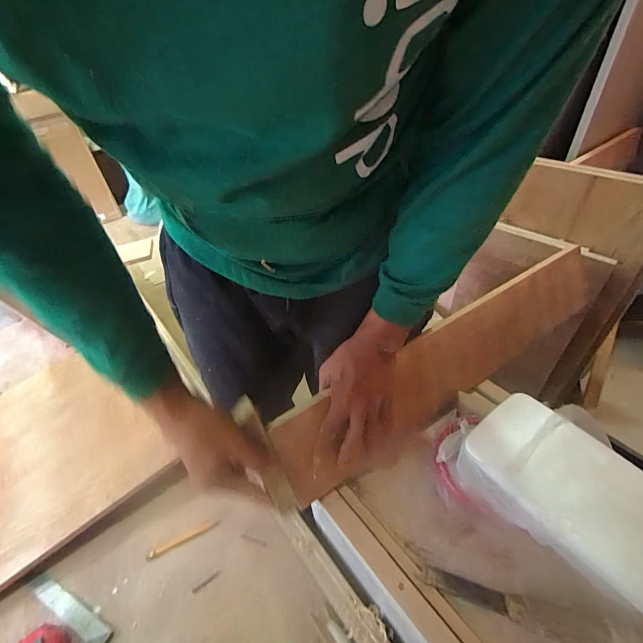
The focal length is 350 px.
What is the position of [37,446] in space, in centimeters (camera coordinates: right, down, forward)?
(-57.1, 25.1, 69.5)

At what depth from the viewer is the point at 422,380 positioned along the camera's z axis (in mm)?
540

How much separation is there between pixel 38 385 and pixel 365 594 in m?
0.808

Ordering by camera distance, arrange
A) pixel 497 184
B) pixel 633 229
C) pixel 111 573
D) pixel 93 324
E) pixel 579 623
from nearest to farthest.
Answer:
pixel 497 184 < pixel 93 324 < pixel 579 623 < pixel 111 573 < pixel 633 229

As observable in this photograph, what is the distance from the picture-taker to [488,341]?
23.59 inches

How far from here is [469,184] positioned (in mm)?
282

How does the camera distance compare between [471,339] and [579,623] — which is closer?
[579,623]

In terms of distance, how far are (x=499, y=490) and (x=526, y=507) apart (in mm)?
29

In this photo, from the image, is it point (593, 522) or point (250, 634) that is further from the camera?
point (250, 634)

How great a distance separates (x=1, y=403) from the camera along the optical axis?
30.14 inches

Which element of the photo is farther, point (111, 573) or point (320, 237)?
point (111, 573)

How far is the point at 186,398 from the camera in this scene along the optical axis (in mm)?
373

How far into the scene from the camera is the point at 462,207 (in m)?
0.297

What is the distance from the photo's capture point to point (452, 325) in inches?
21.77

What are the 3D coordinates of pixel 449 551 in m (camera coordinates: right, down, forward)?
(0.163, 0.293, 0.441)

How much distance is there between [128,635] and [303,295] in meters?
0.581

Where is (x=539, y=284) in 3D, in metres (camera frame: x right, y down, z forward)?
(0.405, -0.069, 0.645)

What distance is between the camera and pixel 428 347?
54.0 centimetres

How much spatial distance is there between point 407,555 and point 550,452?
21.6cm

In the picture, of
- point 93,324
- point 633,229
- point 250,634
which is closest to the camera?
point 93,324

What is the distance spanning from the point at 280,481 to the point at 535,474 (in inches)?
11.75

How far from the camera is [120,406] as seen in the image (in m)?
0.731

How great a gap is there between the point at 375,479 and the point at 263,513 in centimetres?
24.8
